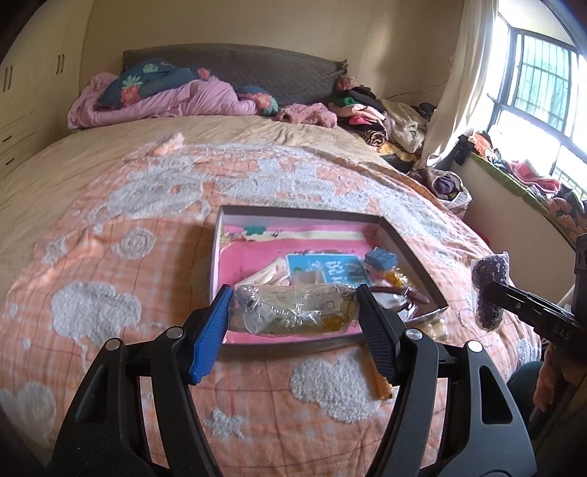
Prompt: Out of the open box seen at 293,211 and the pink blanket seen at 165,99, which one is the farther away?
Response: The pink blanket

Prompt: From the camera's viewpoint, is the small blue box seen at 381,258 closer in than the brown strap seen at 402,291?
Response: Nope

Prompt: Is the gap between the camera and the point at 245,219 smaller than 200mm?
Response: Nope

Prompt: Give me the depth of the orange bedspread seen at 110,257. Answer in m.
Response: 0.250m

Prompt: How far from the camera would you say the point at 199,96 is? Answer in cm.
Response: 112.2cm

